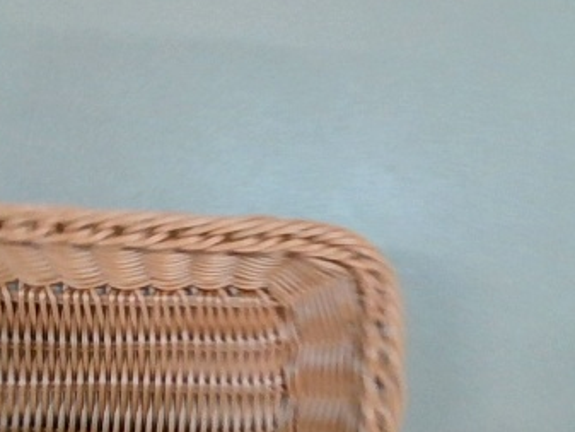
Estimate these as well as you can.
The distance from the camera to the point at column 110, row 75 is 12.7 inches.
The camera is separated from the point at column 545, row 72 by 14.2 inches.
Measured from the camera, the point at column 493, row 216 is 13.8 inches away.
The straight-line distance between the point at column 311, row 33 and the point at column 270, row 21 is 0.9 inches.
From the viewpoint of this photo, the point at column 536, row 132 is 14.1 inches away.
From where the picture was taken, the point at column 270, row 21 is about 13.3 inches away.
